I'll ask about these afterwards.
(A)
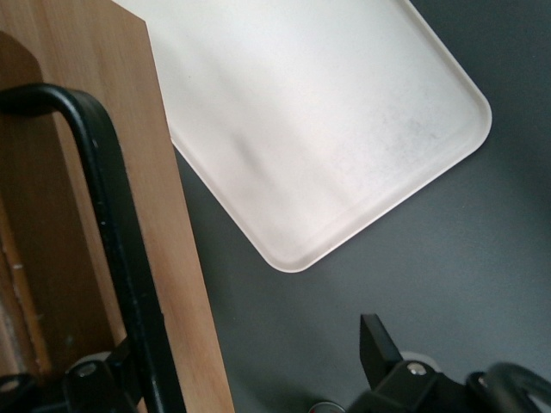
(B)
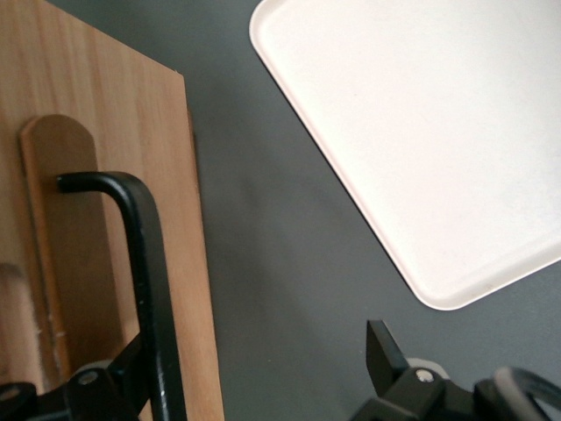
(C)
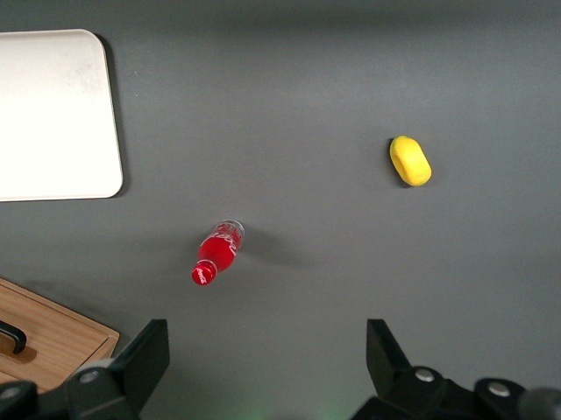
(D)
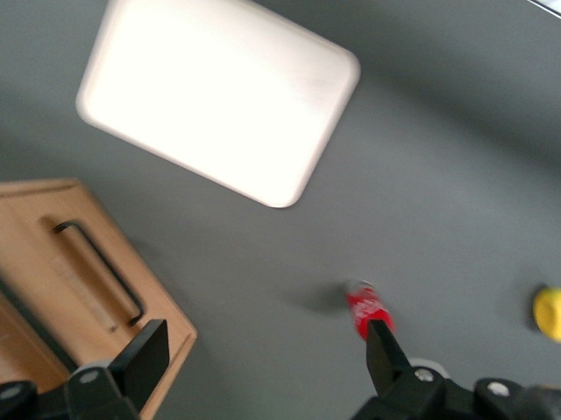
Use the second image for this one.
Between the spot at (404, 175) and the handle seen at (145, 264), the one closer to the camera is the handle seen at (145, 264).
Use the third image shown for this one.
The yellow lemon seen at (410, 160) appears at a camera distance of 52.9 cm.
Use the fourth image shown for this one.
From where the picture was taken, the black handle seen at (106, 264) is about 47.0 cm away.
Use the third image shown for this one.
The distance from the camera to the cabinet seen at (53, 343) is 56.3 cm.
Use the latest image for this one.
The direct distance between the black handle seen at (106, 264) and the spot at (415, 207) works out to 48.8 cm.
